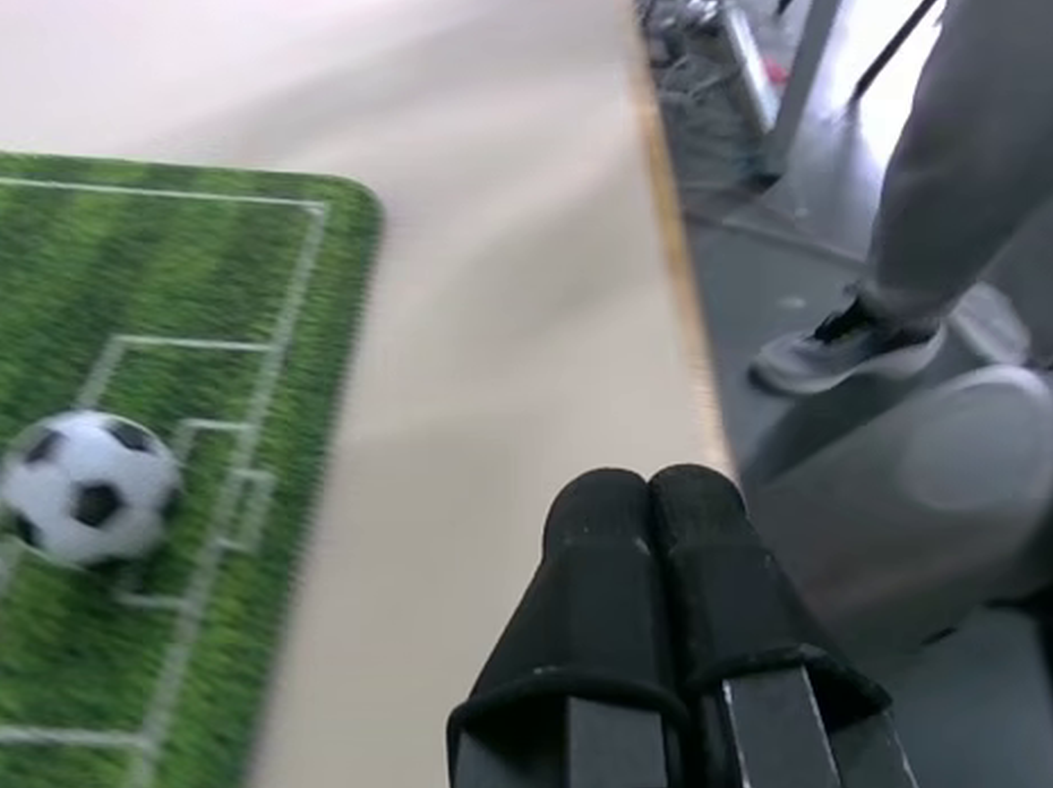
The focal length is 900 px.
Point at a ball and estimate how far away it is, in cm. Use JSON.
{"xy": [87, 478], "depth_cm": 13.5}
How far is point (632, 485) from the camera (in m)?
0.096
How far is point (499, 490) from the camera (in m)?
0.157
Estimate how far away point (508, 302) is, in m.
0.193
